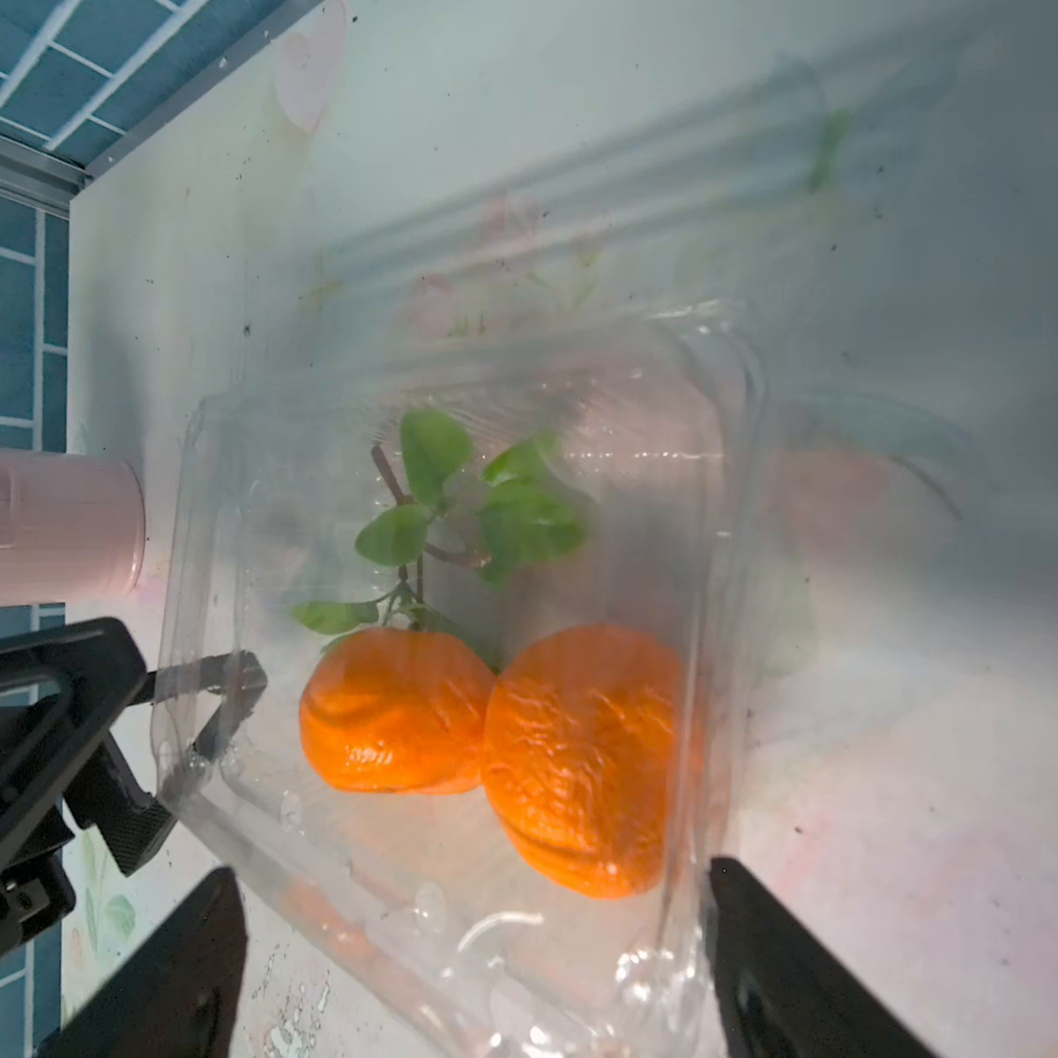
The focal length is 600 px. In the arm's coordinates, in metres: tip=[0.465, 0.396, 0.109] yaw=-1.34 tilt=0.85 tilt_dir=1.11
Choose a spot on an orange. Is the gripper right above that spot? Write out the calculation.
Orange: at (588, 692)
Where the gripper would land: (604, 800)
Gap right in the image ≈ -0.008 m
Gap up in the image ≈ 0.020 m
Image right, in the arm's axes = (cos(yaw), sin(yaw)) = (cos(-1.34), sin(-1.34)) = (0.229, -0.973)
Image up, in the arm's axes = (-sin(yaw), cos(yaw)) = (0.973, 0.229)
Move = gap right * image right + gap up * image up = -0.008 * (0.229, -0.973) + 0.020 * (0.973, 0.229) = (0.018, 0.012) m
Target = tip + move = (0.465, 0.396) + (0.018, 0.012) = (0.483, 0.408) m
Distance to move = sqrt(0.018^2 + 0.012^2) = 0.022 m
Lined up (within 0.02 m)? 0.022 >= 0.02, so no
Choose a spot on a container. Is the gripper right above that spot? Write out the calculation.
Container: at (41, 516)
Where the gripper would land: (604, 800)
Gap right in the image ≈ -0.344 m
Gap up in the image ≈ 0.075 m
Image right, in the arm's axes = (cos(yaw), sin(yaw)) = (cos(-1.34), sin(-1.34)) = (0.229, -0.973)
Image up, in the arm's axes = (-sin(yaw), cos(yaw)) = (0.973, 0.229)
Move = gap right * image right + gap up * image up = -0.344 * (0.229, -0.973) + 0.075 * (0.973, 0.229) = (-0.006, 0.352) m
Target = tip + move = (0.465, 0.396) + (-0.006, 0.352) = (0.459, 0.748) m
Distance to move = sqrt((-0.006)^2 + 0.352^2) = 0.352 m
Lined up (within 0.02 m)? 0.352 >= 0.02, so no
